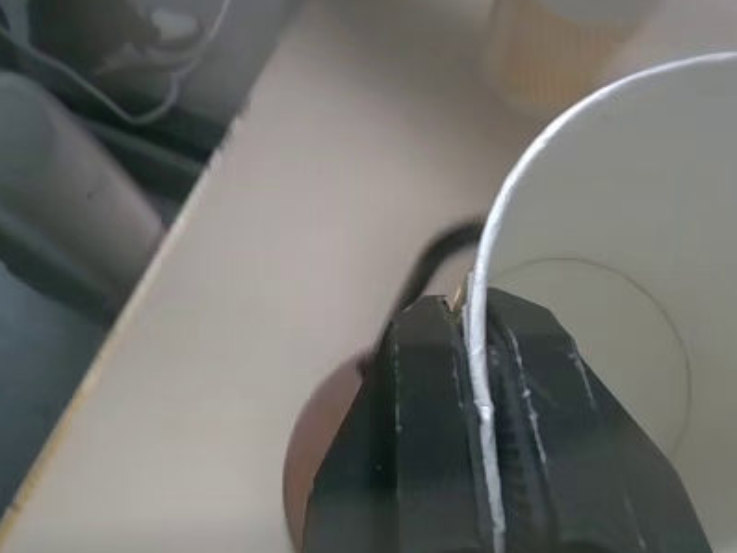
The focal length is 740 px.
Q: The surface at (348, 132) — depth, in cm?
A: 33.1
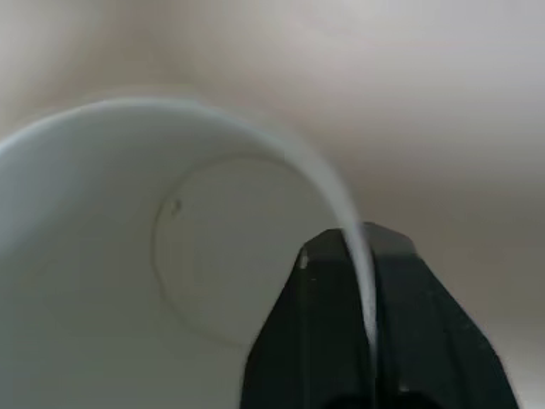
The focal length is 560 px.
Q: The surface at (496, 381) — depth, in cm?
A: 6.3
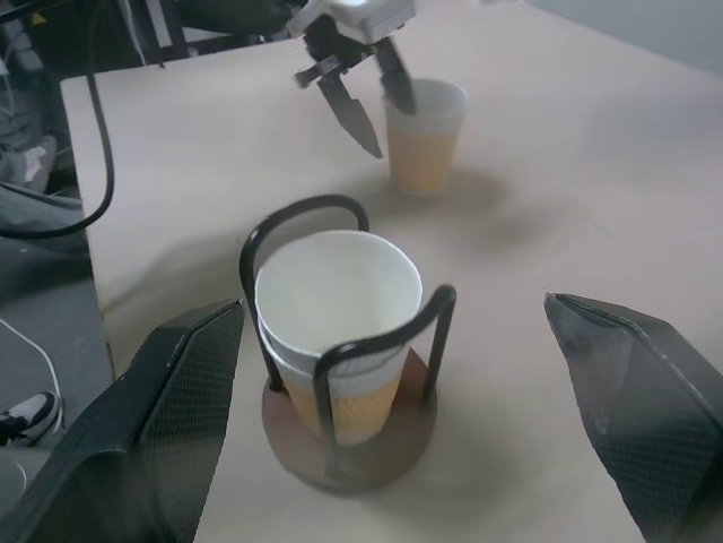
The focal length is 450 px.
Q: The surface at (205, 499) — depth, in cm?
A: 7.6
